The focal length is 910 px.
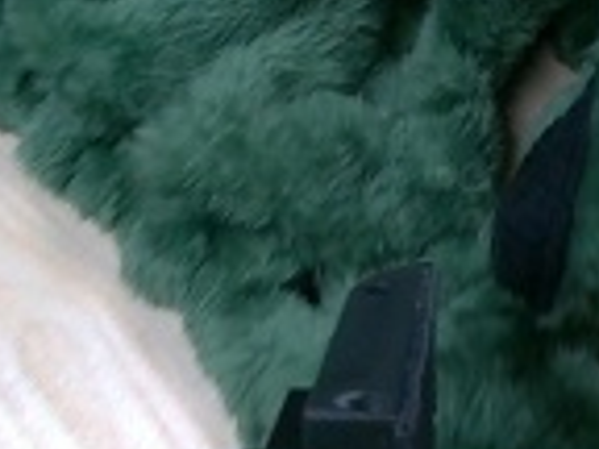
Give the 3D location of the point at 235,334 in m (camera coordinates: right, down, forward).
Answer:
(-0.009, 0.017, 0.140)

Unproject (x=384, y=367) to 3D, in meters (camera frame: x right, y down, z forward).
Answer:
(0.008, 0.013, 0.078)

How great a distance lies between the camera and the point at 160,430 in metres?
0.155

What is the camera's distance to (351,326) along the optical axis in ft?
0.288

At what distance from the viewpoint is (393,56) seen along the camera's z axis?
0.172 metres

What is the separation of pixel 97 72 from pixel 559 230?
9.2 cm

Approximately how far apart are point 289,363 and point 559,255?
41 millimetres

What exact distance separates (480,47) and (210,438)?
0.272 feet

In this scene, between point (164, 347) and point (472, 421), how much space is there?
69mm

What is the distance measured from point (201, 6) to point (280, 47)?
0.054ft

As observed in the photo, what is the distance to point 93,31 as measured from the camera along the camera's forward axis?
0.572 feet

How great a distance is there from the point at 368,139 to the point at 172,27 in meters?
0.043

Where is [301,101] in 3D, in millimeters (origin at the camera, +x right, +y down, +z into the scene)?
(1, -21, 159)

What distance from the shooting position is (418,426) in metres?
0.075

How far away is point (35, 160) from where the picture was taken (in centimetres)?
17.9

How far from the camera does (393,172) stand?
0.488 ft

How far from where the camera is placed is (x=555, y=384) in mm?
116

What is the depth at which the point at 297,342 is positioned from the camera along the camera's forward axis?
0.437 ft
